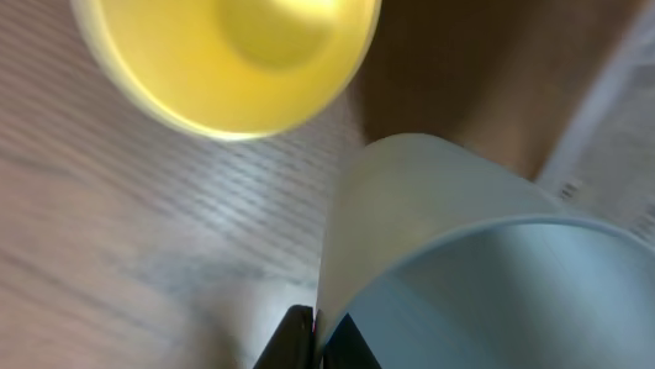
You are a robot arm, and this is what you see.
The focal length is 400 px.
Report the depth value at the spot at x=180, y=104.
Roughly 0.110 m
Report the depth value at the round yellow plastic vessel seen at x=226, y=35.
Roughly 0.175 m
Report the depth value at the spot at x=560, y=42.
Roughly 0.180 m
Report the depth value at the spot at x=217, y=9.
Roughly 0.171 m
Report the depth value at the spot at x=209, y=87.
Roughly 0.124 m
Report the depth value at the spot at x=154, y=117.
Roughly 0.192 m
